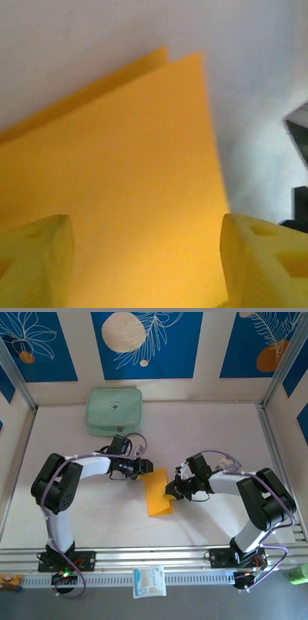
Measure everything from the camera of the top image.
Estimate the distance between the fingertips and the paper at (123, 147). 1.7in
